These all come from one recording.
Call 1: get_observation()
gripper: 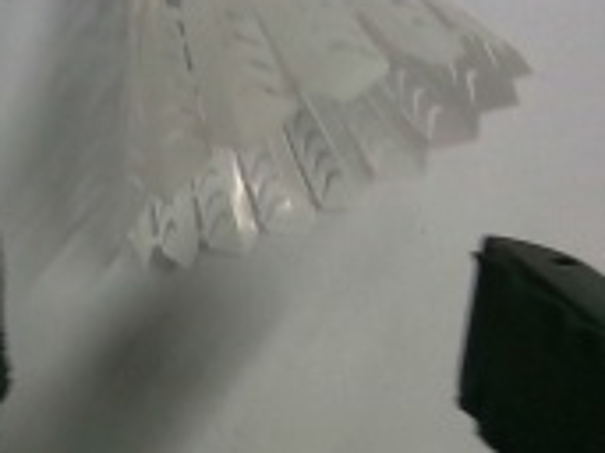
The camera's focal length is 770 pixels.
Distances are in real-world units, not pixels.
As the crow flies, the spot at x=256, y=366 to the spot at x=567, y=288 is 3 inches.
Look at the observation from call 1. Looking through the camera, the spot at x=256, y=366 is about 6 inches away.
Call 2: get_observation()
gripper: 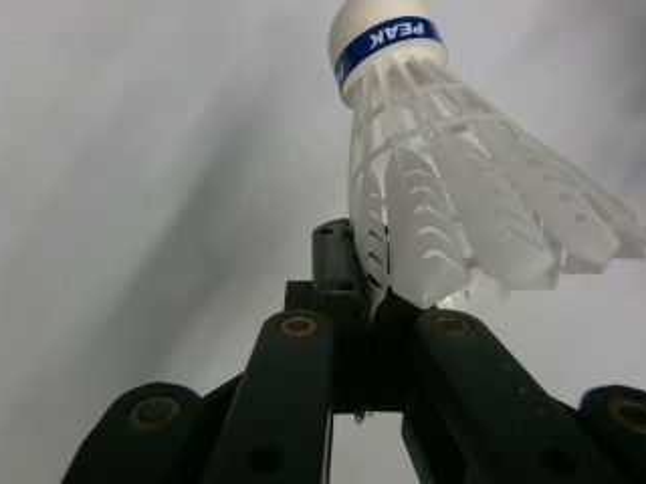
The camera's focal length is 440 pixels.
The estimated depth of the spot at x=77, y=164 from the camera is 7 inches.
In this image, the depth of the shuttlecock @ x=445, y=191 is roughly 4 inches.
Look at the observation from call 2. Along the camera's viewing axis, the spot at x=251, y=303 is 7 inches out.
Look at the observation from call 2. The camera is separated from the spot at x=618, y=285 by 9 inches.
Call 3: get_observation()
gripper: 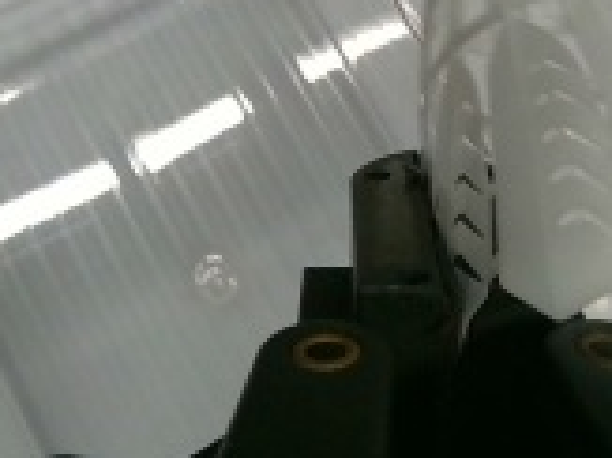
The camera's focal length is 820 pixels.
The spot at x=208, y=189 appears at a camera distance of 11 inches.
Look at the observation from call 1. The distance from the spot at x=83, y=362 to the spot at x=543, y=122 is 4 inches.
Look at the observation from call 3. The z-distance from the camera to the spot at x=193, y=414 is 10 inches.
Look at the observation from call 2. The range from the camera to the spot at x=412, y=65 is 4 inches.
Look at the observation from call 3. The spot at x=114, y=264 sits 11 inches from the camera.
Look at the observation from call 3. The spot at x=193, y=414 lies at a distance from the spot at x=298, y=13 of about 6 inches.
